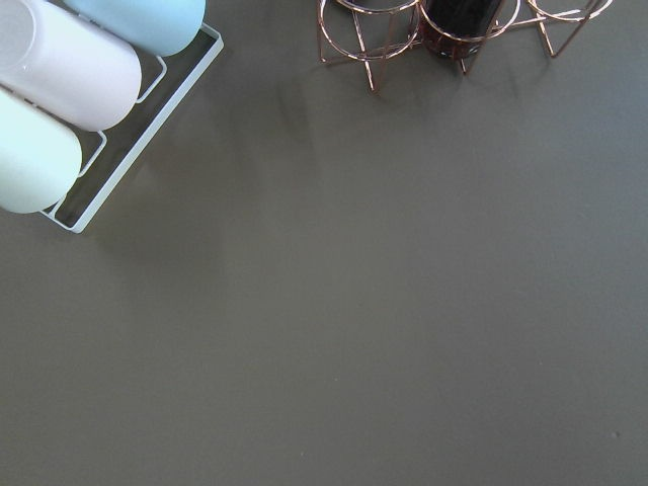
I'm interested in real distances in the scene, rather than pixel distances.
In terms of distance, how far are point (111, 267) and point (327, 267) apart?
191mm

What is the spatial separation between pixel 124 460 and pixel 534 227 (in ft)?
1.322

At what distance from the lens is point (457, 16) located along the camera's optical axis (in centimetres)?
39.2

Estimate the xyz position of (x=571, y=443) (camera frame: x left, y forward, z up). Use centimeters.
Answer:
(-20.4, 38.7, -16.4)

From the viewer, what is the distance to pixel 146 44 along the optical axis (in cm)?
35.1

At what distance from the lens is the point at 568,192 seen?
429 millimetres

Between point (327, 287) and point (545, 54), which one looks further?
point (545, 54)

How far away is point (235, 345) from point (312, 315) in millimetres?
70

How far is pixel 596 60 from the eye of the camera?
454mm

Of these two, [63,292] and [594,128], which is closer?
[63,292]

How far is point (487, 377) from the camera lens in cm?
39.7

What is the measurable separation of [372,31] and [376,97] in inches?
2.78

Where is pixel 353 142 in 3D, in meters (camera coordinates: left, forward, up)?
(-0.027, 0.439, 0.096)

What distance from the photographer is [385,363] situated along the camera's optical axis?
1.311 feet

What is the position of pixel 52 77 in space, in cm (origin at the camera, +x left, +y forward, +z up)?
(17.6, 30.3, 10.9)

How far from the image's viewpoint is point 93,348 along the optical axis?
40.2cm

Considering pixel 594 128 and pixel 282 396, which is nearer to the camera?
pixel 282 396

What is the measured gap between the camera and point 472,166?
0.434m

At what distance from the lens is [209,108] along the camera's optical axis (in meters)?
0.445

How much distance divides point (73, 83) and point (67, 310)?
0.649 ft

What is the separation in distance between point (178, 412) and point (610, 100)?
0.484m
